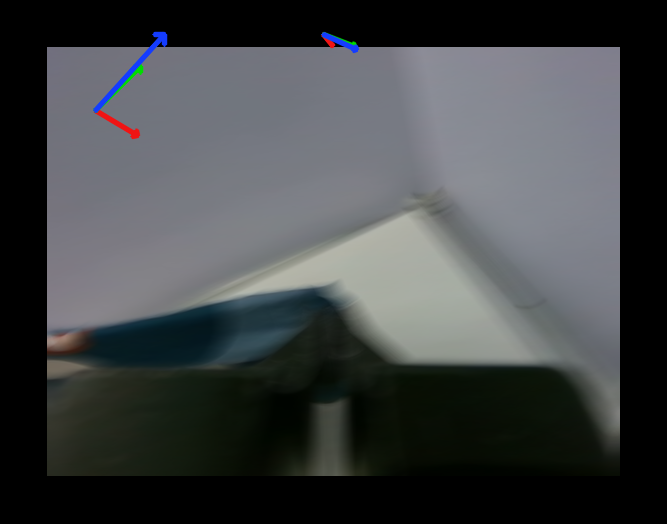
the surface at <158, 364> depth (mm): 157
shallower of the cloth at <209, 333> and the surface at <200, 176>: cloth at <209, 333>
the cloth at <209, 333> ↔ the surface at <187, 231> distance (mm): 619
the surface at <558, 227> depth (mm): 427
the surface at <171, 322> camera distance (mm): 155
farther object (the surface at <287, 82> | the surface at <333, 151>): surface at <333, 151>
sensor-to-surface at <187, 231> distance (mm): 719
